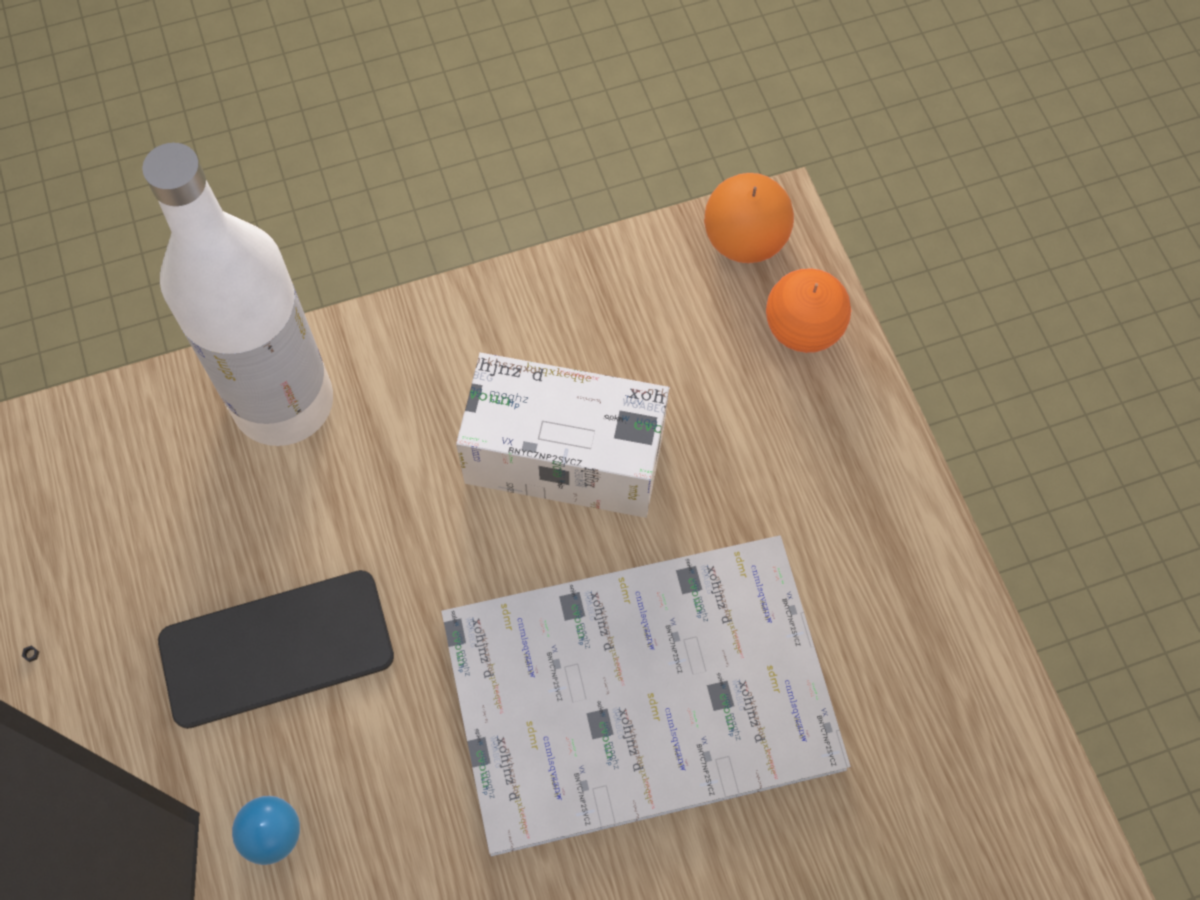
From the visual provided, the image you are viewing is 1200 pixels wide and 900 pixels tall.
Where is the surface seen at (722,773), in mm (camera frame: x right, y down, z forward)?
(81, 213, 912)

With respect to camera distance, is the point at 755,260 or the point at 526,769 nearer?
the point at 526,769

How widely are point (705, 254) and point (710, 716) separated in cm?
36.6

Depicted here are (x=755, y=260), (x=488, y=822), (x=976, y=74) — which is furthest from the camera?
(x=976, y=74)

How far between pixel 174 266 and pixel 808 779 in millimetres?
522

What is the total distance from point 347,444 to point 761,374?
1.026 feet

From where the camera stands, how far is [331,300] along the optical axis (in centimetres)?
189.6

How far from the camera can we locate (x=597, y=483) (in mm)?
952

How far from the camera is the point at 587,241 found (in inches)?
42.72

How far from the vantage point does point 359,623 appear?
955 millimetres

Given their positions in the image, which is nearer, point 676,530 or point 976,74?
point 676,530

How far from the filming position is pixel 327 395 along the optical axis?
3.314ft

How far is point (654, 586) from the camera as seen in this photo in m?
0.96

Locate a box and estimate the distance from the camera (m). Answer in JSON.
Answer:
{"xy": [562, 434], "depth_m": 0.940}

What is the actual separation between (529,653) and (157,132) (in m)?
1.35

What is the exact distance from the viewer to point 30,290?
74.68 inches

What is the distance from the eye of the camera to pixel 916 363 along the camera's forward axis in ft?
6.13

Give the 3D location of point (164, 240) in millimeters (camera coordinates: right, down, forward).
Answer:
(-608, -292, 1930)

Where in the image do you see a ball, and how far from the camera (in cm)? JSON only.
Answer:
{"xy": [266, 830], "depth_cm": 86.8}
